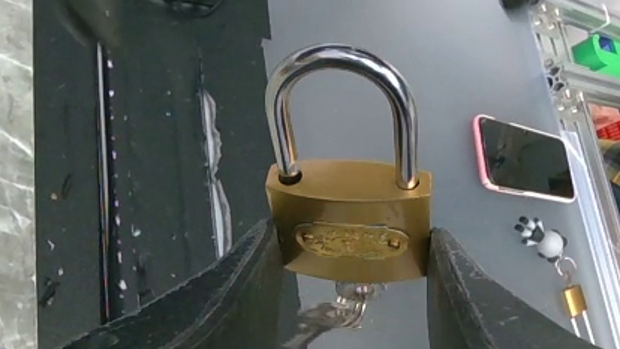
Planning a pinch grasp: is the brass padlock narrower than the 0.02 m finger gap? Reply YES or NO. NO
